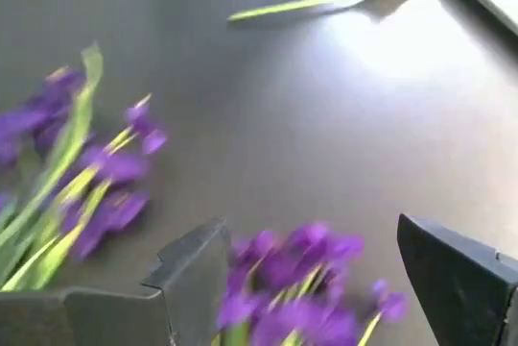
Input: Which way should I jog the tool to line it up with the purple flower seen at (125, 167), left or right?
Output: left
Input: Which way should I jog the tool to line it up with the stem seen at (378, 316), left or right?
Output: right
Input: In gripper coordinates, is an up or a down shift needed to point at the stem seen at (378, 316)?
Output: down
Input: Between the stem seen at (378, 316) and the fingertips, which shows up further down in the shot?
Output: the stem seen at (378, 316)
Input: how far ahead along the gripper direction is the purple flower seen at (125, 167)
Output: 82 millimetres
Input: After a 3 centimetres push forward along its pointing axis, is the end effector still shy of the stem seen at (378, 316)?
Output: yes
